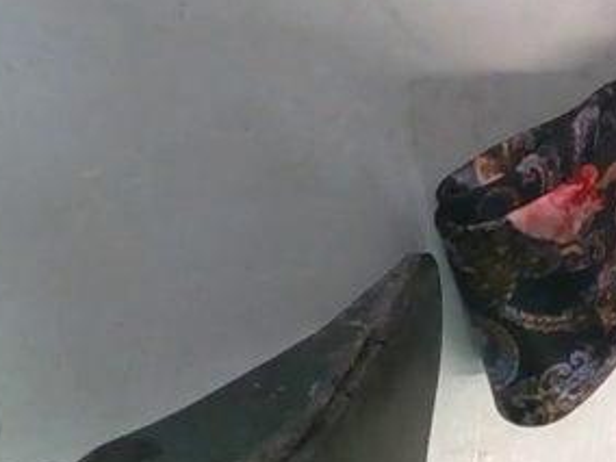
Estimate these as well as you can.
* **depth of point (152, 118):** 13.3 centimetres
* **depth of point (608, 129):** 15.0 centimetres
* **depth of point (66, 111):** 12.8 centimetres
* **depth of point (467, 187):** 14.6 centimetres
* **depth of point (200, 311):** 14.0 centimetres
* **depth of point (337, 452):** 8.3 centimetres
